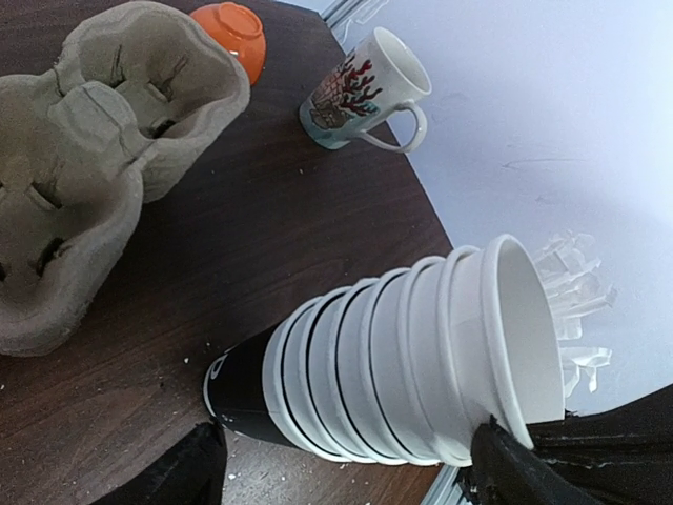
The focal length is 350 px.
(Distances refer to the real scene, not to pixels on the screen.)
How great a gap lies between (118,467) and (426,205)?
51.8 cm

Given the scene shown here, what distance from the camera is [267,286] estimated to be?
0.967 feet

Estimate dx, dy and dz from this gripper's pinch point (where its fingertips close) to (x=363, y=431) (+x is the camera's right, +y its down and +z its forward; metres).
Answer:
(0.005, 0.011, 0.029)

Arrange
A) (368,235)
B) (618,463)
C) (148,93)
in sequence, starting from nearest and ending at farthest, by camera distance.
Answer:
(618,463) < (148,93) < (368,235)

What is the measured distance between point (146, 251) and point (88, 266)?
0.127 metres

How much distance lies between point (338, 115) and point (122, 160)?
27.2 centimetres

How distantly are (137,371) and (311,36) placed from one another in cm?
53.3

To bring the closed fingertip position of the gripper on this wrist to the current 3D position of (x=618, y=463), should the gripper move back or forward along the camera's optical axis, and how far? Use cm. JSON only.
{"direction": "back", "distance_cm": 3.0}

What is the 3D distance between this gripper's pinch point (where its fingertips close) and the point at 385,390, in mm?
26

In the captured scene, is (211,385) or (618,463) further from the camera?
(211,385)

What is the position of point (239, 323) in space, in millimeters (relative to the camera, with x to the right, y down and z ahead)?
(-84, 48, 264)

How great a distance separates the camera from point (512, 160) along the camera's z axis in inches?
20.27

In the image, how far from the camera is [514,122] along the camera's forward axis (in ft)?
1.611

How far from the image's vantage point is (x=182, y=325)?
231 mm

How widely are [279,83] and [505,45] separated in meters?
0.362

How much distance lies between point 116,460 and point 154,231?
163 mm

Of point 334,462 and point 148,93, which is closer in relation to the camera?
point 148,93

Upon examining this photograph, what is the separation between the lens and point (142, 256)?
0.225m

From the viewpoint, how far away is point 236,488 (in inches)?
8.35

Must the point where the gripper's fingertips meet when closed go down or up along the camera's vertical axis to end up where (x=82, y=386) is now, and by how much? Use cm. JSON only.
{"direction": "down", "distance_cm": 2.5}

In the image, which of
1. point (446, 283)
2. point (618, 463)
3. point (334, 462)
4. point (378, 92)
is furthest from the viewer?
point (378, 92)

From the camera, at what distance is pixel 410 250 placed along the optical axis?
46.8 cm

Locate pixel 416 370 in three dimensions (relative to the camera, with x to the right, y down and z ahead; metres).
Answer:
(0.022, 0.034, 0.106)

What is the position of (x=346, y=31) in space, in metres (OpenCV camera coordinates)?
(0.000, -0.452, 0.592)

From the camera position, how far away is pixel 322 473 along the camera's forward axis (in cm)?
26.5

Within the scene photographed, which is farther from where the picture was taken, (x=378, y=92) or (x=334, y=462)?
(x=378, y=92)

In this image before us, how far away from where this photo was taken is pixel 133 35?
15.4cm
